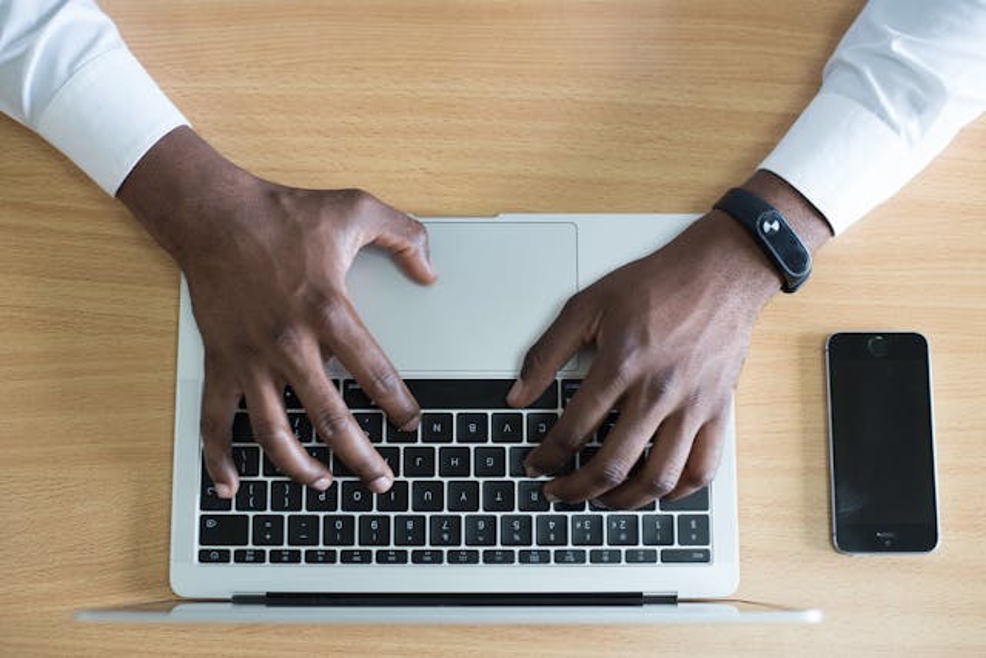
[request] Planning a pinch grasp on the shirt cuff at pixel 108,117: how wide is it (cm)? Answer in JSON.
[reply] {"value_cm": 6.2}
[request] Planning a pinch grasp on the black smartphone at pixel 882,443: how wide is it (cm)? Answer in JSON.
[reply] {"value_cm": 5.5}
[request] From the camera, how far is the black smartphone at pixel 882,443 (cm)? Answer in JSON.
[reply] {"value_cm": 75.5}
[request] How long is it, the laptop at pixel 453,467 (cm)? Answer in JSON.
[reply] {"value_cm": 35.7}
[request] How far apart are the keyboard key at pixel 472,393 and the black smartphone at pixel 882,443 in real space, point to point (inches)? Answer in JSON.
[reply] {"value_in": 8.7}
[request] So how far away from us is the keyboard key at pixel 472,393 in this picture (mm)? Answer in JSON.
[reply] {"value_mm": 747}
